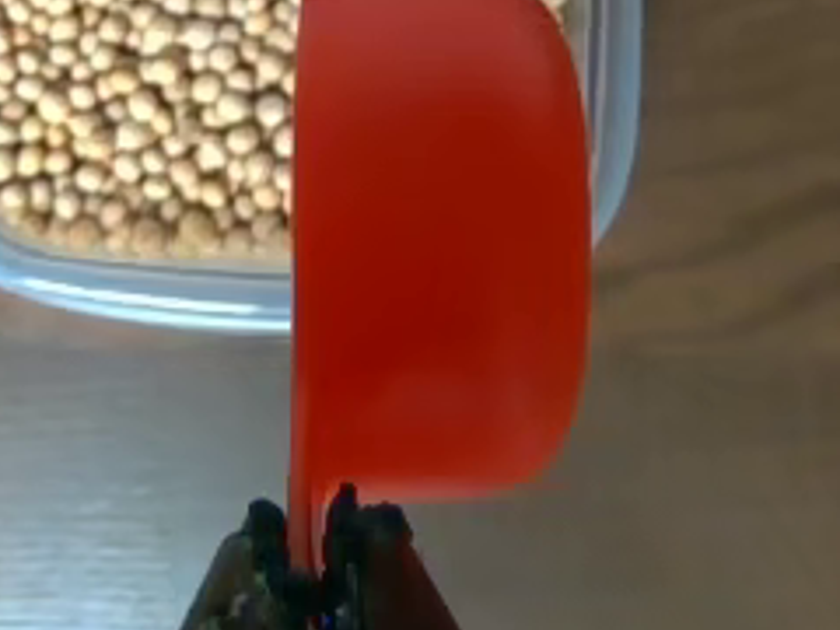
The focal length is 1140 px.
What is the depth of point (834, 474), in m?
0.306
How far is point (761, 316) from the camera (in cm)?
30.7
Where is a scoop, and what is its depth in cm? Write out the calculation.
Location: (442, 225)
Edge pixels: (296, 261), (590, 266)
Span in pixels = sqrt((590 - 296)^2 + (266 - 261)^2) = 294 px
Real span ≈ 2.5 cm
Distance = focal length * real span / span in pixels = 1140 * 2.5 / 294 = 9.7 cm
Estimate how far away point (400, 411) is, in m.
0.095
